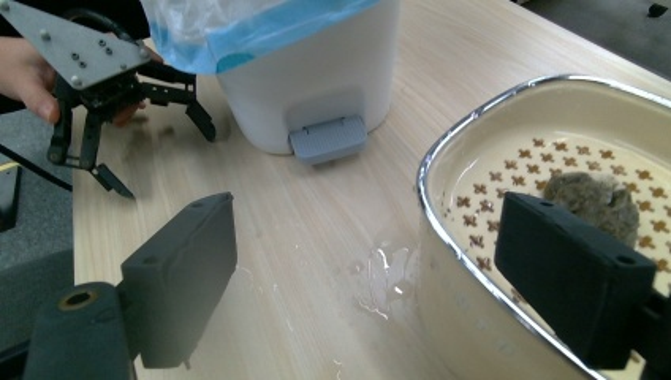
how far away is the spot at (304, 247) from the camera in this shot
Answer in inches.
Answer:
11.1
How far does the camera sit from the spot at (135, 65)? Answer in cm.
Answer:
27.6
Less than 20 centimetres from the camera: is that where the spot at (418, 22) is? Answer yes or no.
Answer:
No.
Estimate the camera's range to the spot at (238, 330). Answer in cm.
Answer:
24.5
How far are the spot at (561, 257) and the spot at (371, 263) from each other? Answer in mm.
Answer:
205
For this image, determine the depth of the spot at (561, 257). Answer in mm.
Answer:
69
